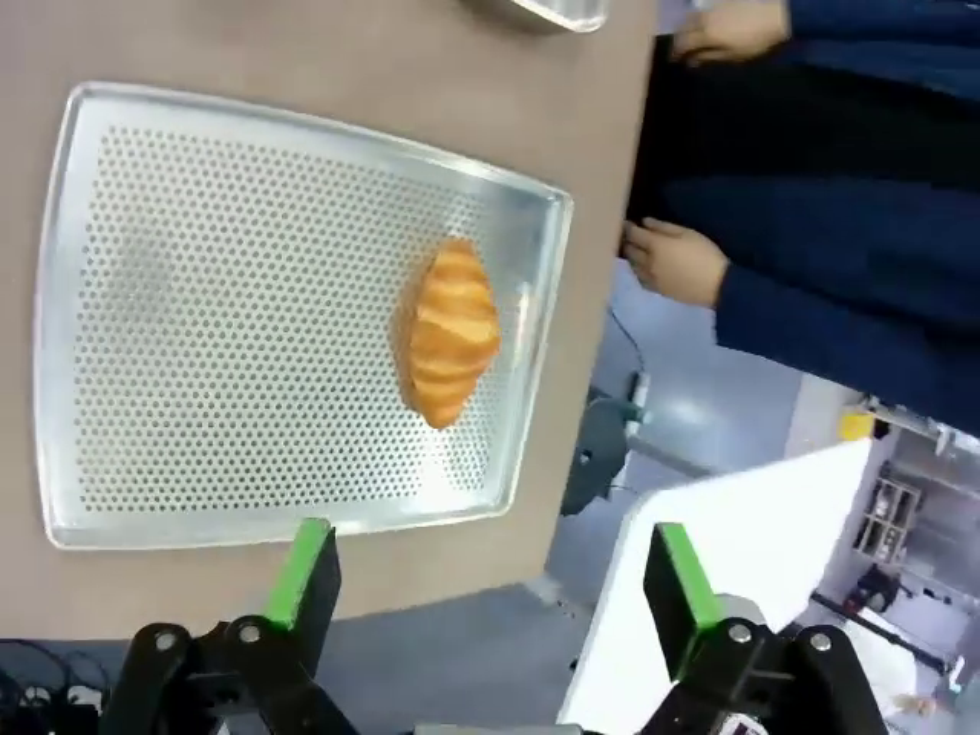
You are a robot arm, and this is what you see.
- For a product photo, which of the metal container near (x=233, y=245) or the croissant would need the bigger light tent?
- the metal container
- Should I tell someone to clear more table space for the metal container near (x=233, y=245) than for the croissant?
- yes
